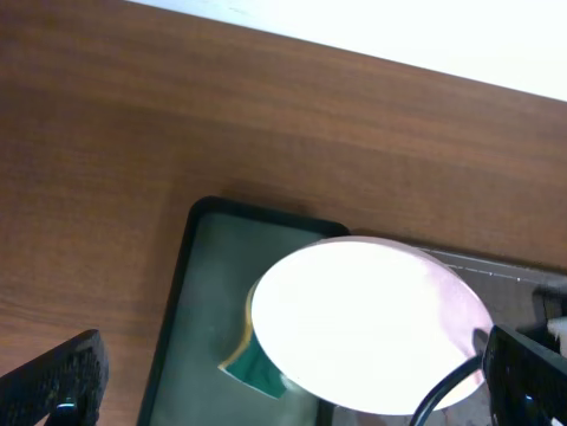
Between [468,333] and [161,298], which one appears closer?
[468,333]

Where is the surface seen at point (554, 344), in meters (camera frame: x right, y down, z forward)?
(0.118, 0.057, 0.160)

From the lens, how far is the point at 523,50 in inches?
20.16

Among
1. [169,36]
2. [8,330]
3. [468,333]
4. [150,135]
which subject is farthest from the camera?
[169,36]

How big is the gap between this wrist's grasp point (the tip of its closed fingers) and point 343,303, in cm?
21.3

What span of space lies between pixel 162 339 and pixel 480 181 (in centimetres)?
46.4

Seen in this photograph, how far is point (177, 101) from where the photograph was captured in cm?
49.2

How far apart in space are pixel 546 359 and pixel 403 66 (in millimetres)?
567

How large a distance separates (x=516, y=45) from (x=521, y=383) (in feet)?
1.87

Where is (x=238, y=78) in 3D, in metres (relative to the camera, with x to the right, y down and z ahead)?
(-0.060, -0.179, 0.515)

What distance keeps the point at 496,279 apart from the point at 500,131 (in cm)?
22.8

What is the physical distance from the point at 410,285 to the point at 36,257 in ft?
1.25

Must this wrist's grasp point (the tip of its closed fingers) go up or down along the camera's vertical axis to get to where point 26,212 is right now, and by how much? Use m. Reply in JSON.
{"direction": "up", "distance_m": 0.034}

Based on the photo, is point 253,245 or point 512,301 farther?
point 512,301

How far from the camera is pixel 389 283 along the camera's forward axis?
0.28 m

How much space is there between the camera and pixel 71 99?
1.538 ft

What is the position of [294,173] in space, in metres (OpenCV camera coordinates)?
(0.015, -0.051, 0.492)

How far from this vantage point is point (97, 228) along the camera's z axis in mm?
432

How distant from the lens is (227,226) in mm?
452

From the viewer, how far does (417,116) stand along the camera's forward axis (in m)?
0.55

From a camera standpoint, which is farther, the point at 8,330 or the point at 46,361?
the point at 8,330

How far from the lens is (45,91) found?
466 mm

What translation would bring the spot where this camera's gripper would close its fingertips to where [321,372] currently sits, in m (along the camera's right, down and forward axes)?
(0.030, 0.103, 0.232)

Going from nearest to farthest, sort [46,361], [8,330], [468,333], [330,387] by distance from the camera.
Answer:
[46,361], [468,333], [330,387], [8,330]

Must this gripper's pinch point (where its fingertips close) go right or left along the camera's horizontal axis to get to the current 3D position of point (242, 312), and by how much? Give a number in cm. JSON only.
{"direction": "left", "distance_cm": 4.8}

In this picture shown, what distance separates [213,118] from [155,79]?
0.09 metres

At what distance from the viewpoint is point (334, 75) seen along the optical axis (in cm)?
54.2
